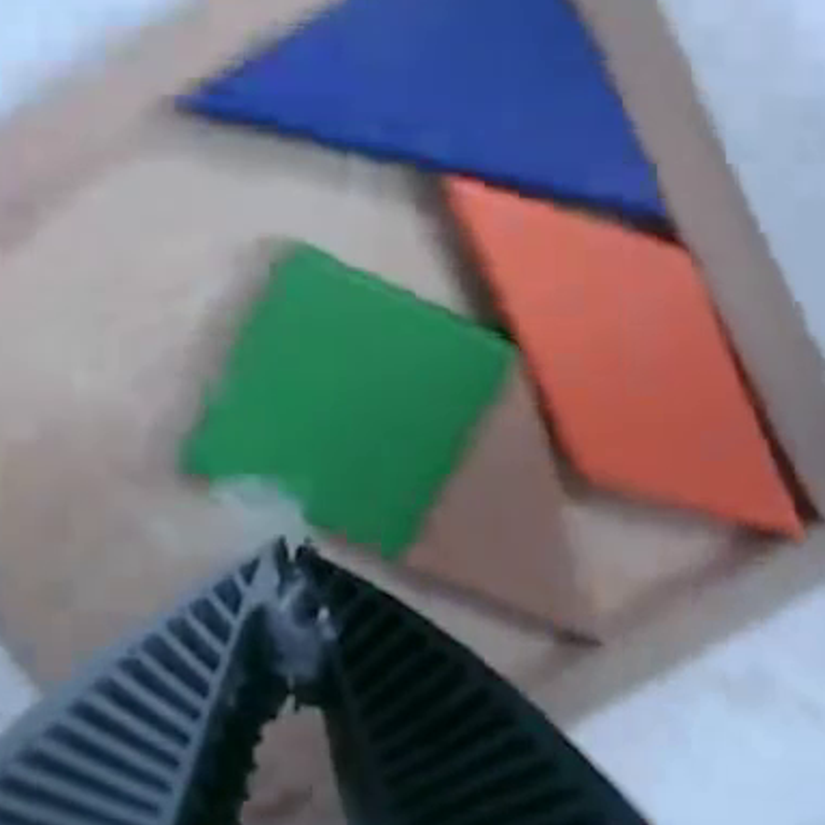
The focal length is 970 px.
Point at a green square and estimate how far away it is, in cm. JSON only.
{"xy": [347, 395], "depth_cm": 13.5}
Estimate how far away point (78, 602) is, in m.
0.147
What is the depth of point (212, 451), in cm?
13.7
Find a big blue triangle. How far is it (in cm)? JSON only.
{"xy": [455, 70], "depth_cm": 12.2}
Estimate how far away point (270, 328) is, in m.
0.132
